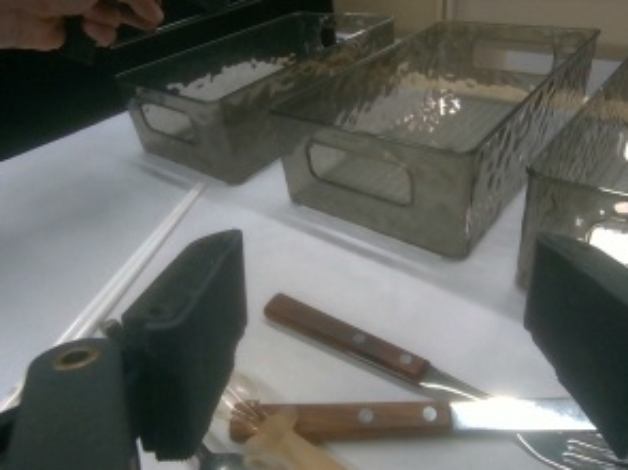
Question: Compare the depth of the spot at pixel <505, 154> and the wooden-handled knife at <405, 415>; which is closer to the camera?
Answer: The wooden-handled knife at <405, 415>

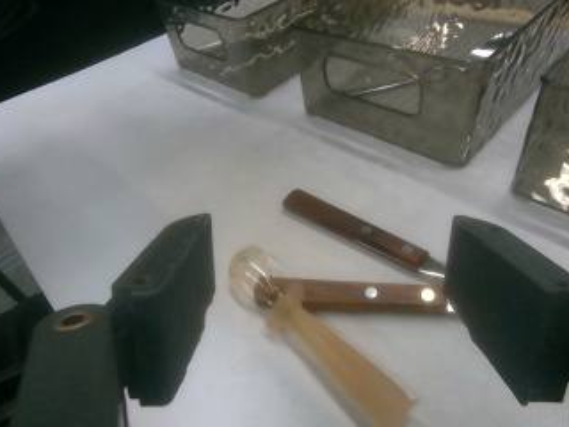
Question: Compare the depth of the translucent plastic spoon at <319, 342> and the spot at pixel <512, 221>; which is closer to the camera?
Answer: The translucent plastic spoon at <319, 342>

